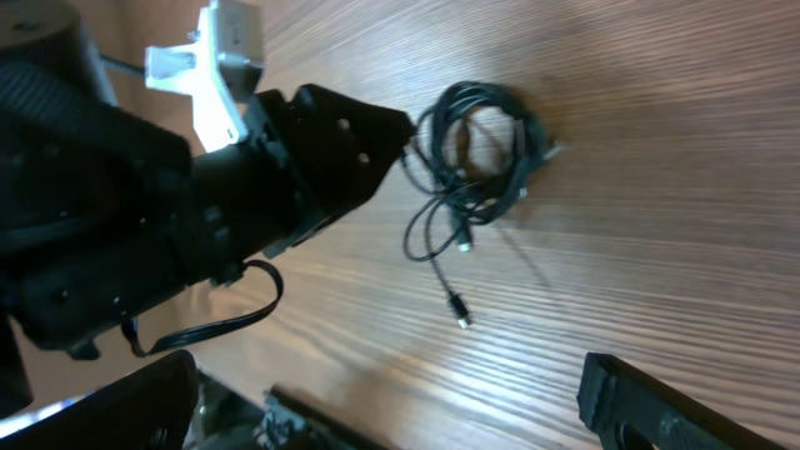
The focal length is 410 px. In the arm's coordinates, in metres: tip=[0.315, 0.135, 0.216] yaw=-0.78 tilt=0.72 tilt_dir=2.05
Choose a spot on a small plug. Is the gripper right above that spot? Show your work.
Small plug: pixel (456, 304)
Where the gripper would land: (620, 218)
Gap right in the picture: about -0.122 m
Gap up in the picture: about -0.096 m
Picture right, in the arm's axes = (cos(yaw), sin(yaw)) = (cos(-0.78), sin(-0.78)) = (0.711, -0.703)
Picture up, in the arm's axes = (-sin(yaw), cos(yaw)) = (0.703, 0.711)
Move = gap right * picture right + gap up * picture up = -0.122 * (0.711, -0.703) + (-0.096) * (0.703, 0.711) = (-0.154, 0.018) m
Target = tip + move = (0.315, 0.135) + (-0.154, 0.018) = (0.161, 0.153) m
Length of the move = sqrt((-0.154)^2 + 0.018^2) = 0.155 m
Lined up (within 0.02 m)? 0.155 >= 0.02, so no
